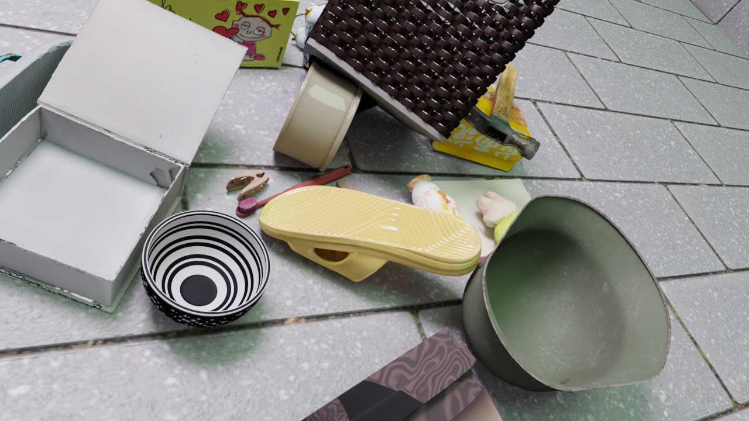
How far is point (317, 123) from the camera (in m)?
0.68
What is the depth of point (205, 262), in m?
0.50
